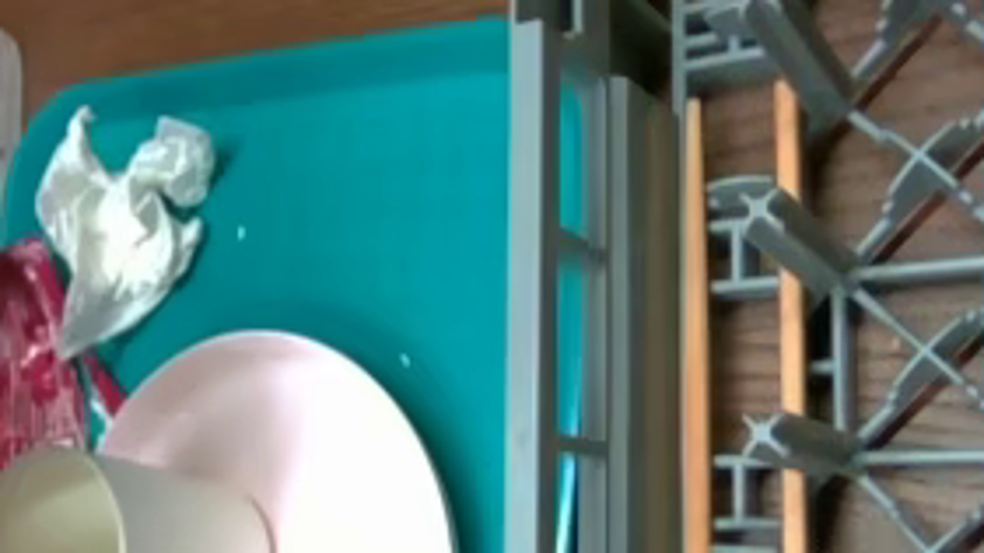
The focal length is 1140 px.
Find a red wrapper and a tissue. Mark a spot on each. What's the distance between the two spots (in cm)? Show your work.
Red wrapper: at (5, 404), depth ≈ 49.6 cm
Tissue: at (120, 239), depth ≈ 45.9 cm
Difference across the image ≈ 9.0 cm
Depth difference = 49.6 - 45.9 = 3.7 cm
Total distance = √(difference across the image² + depth difference²) = √(9.0² + 3.7²) = 9.7 cm
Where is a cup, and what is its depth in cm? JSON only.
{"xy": [120, 544], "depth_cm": 36.6}
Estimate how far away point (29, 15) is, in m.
0.55
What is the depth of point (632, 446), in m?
0.31
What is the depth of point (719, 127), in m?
0.36
